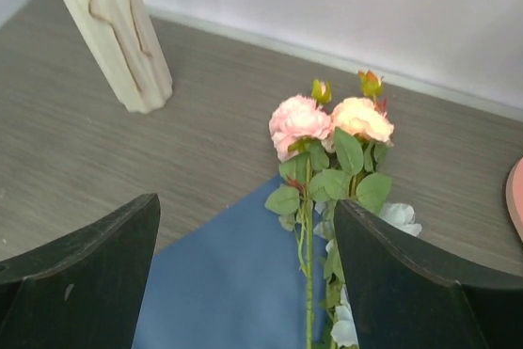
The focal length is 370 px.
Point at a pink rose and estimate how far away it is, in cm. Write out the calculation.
Location: (297, 120)
Endpoints: (271, 138), (321, 110)
Apparent span = sqrt((321 - 271)^2 + (138 - 110)^2) = 57 px
Physical span: about 6.4 cm
Depth = focal length * physical span / apparent span = 370 * 6.4 / 57 = 41.5 cm
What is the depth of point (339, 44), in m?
0.56
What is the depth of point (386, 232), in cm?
10.3
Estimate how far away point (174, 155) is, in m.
0.48
